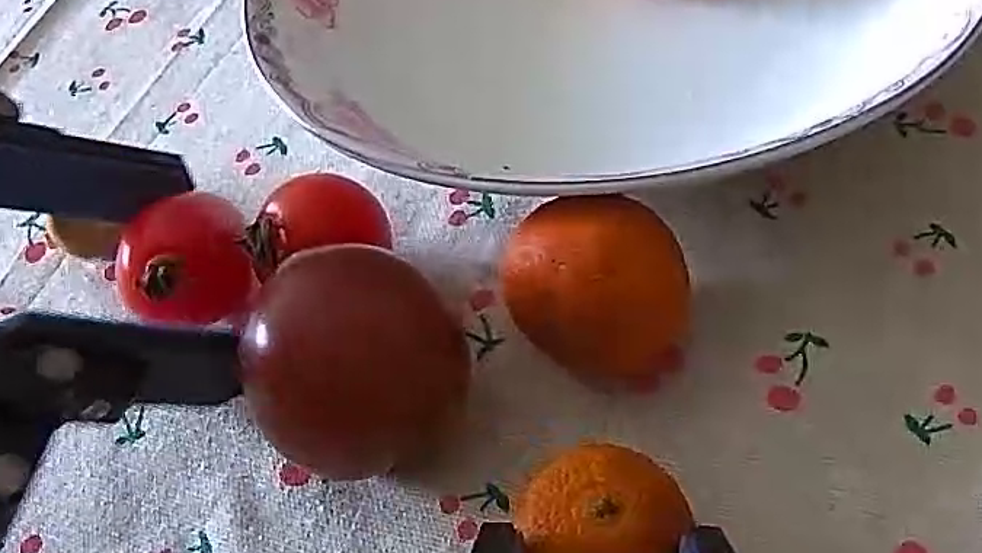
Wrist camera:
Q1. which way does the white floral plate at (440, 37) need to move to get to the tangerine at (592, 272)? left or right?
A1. right

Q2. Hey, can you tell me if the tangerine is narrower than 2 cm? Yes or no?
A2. no

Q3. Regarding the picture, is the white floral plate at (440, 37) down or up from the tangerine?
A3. up

